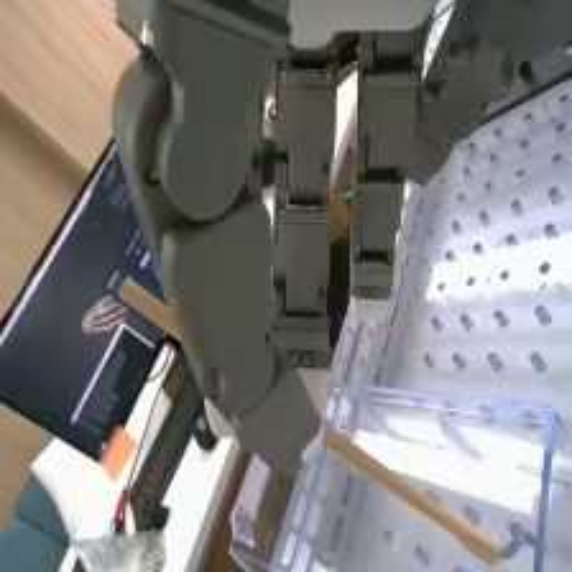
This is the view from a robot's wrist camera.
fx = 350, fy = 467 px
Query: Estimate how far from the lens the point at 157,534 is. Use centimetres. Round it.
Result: 62 centimetres
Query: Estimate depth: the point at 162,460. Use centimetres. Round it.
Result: 74 centimetres
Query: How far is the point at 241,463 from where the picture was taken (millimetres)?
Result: 595 millimetres
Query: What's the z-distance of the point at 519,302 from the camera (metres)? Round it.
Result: 0.22 metres
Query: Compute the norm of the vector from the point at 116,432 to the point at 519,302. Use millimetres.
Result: 881 millimetres
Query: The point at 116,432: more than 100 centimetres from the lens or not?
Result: no
